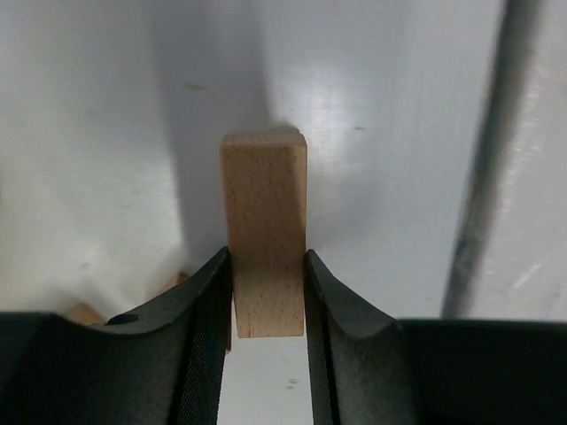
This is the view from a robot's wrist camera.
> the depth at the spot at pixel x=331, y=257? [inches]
6.2 in.
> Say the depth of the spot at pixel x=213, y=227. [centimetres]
Maybe 14.3 cm.
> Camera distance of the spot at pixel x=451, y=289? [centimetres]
Roughly 17.5 cm from the viewpoint.
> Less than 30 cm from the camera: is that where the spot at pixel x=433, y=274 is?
Yes
